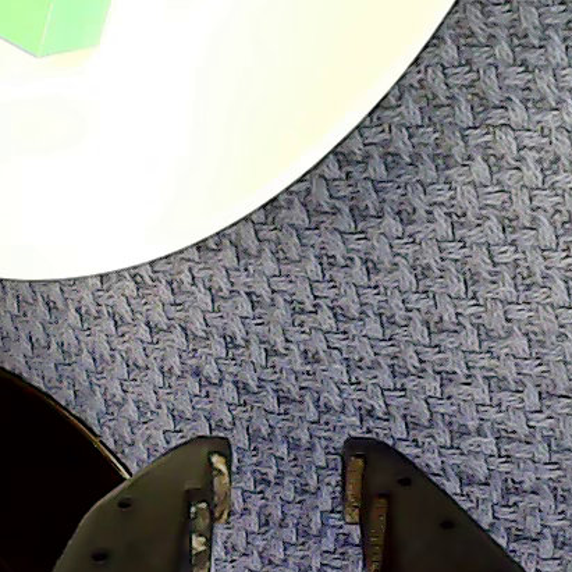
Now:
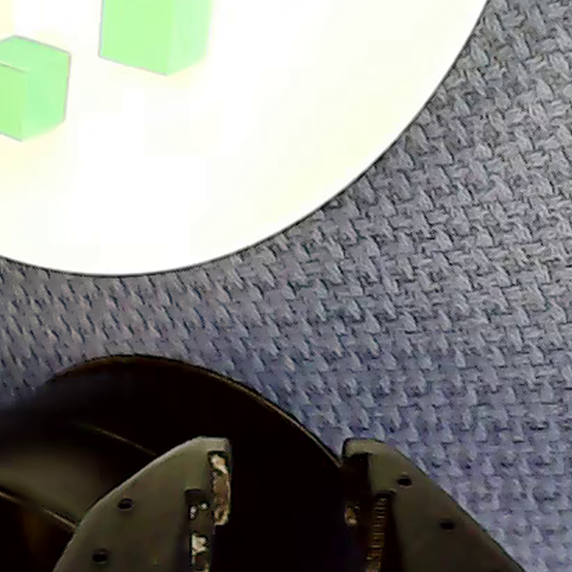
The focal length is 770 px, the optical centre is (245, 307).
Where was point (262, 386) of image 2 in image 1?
[100, 427]
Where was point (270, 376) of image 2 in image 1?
[111, 419]
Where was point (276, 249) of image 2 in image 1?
[139, 281]
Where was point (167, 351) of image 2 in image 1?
[7, 362]
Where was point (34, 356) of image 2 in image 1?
out of view
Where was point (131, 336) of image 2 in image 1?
out of view
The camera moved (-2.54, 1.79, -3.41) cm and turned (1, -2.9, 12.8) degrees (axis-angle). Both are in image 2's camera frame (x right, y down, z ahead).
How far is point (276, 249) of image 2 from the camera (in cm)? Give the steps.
Match in image 1: (139, 281)
Lens distortion: small
Without the rotation = (139, 281) rotated by (-1, 2.9, -12.8) degrees = (177, 314)
Parallax in x = 177 - 276 = -99 px
Pixels from centre = 177 - 245 = -68 px
Depth = (focal length * move right - pixels from centre * move ahead) / parallax = (770 * (-2.54) - (-68) * (-3.41)) / (-99) = (-1955.8 - 231.88) / (-99) = -2187.68 / (-99) = 22.1 cm
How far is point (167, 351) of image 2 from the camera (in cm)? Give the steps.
Match in image 1: (7, 362)
Lens distortion: too large to triangulate
Depth: about 23.8 cm
